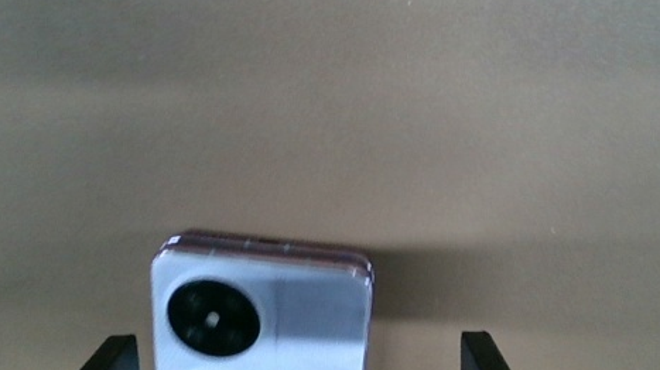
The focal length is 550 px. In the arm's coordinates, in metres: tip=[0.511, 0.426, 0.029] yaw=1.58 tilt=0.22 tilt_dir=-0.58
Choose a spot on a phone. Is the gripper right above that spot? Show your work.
Phone: at (263, 318)
Where the gripper would land: (308, 314)
Offset right in the picture ≈ -0.015 m
Offset up in the picture ≈ -0.002 m
Picture right, in the arm's axes = (cos(yaw), sin(yaw)) = (cos(1.58), sin(1.58)) = (-0.009, 1.000)
Picture up, in the arm's axes = (-sin(yaw), cos(yaw)) = (-1.000, -0.009)
Move = offset right × picture right + offset up × picture up = -0.015 × (-0.009, 1.000) + (-0.002) × (-1.000, -0.009) = (0.002, -0.015) m
Goal = tip + move = (0.511, 0.426) + (0.002, -0.015) = (0.513, 0.411) m
Distance to move = √(0.002² + (-0.015)²) = 0.015 m
Lined up (within 0.02 m)? 0.015 < 0.02, so yes
